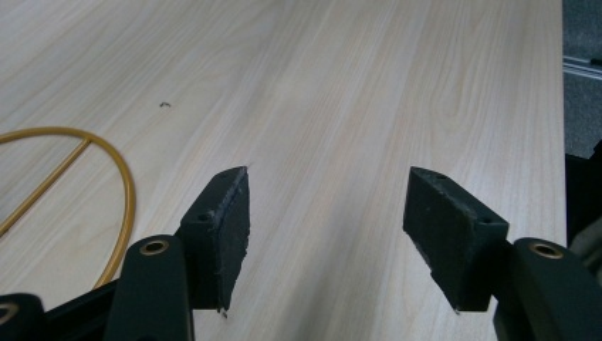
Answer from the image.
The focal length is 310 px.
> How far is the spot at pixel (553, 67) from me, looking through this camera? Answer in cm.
23.0 cm.
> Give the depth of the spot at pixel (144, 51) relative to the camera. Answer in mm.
257 mm.
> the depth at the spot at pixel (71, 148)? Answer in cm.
20.9 cm.
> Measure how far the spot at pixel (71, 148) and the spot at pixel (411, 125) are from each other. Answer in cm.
23.1 cm.
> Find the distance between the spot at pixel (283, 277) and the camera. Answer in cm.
16.1 cm.
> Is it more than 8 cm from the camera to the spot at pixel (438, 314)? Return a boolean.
True
